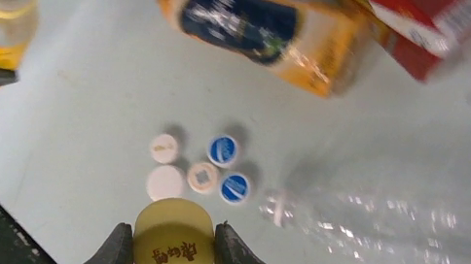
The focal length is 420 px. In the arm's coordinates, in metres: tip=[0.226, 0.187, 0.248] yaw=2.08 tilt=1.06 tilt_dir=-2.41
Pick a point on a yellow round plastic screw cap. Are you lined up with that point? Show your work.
Yellow round plastic screw cap: pixel (174, 254)
Spot straight below the gripper: (175, 229)
Gap right in the picture ≈ 0.005 m
Gap up in the picture ≈ -0.007 m
Picture right, in the arm's axes = (cos(yaw), sin(yaw)) = (cos(2.08), sin(2.08)) = (-0.487, 0.873)
Picture up, in the arm's axes = (-sin(yaw), cos(yaw)) = (-0.873, -0.487)
Move = gap right × picture right + gap up × picture up = 0.005 × (-0.487, 0.873) + (-0.007) × (-0.873, -0.487) = (0.004, 0.008) m
Target = tip + move = (0.226, 0.187) + (0.004, 0.008) = (0.230, 0.195) m
Distance to move = √(0.004² + 0.008²) = 0.009 m
Lined up (within 0.02 m)? 0.009 < 0.02, so yes
